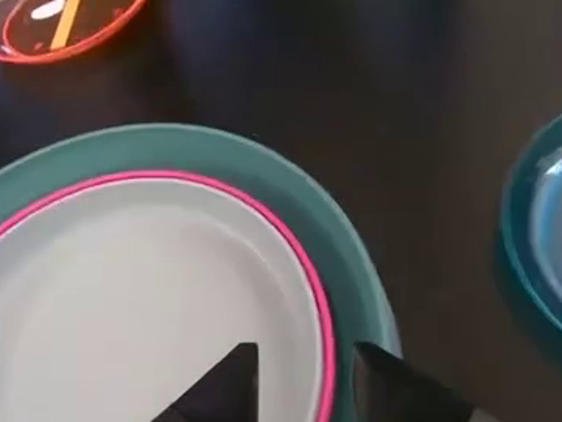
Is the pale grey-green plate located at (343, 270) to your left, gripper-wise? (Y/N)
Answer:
N.
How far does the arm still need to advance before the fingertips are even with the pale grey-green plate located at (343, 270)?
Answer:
Close to 9.8 cm.
